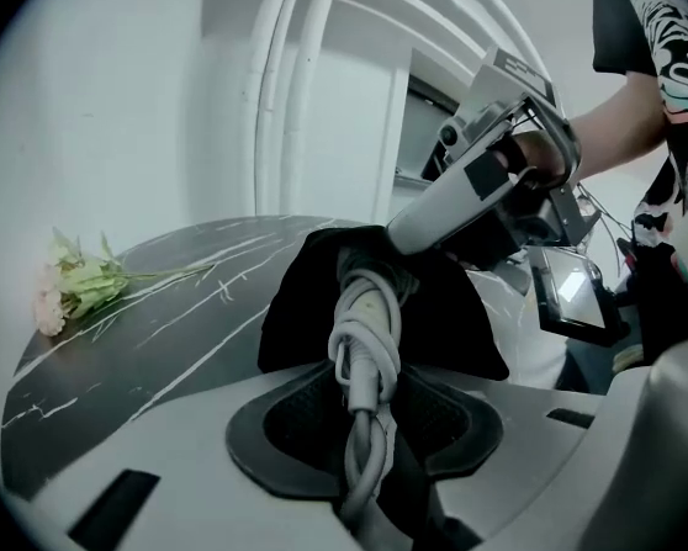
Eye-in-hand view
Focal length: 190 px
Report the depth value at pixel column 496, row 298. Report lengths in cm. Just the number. 25
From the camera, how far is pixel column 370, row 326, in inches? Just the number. 4
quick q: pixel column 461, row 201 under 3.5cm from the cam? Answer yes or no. No.
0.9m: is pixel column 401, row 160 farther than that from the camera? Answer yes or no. Yes.
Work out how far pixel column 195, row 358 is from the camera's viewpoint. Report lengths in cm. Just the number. 13
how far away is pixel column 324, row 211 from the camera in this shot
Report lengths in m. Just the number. 0.98
